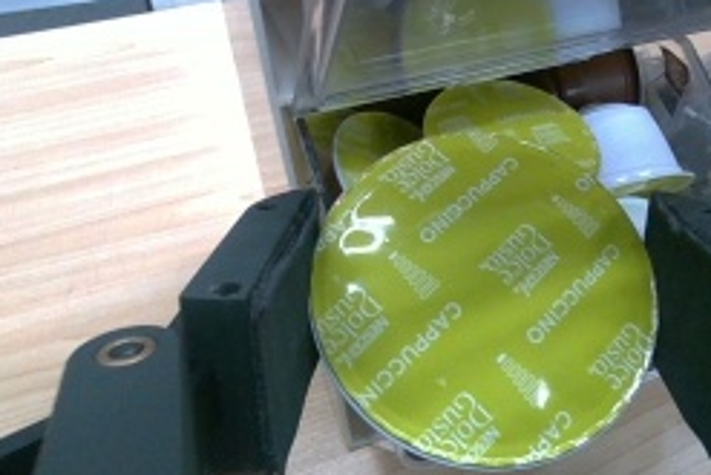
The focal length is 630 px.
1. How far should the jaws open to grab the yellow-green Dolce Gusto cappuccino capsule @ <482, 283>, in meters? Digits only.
0.048
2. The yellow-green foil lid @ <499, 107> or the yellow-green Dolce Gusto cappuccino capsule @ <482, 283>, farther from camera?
yellow-green foil lid
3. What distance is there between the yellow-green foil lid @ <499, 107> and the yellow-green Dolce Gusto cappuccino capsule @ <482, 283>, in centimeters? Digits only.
11.0
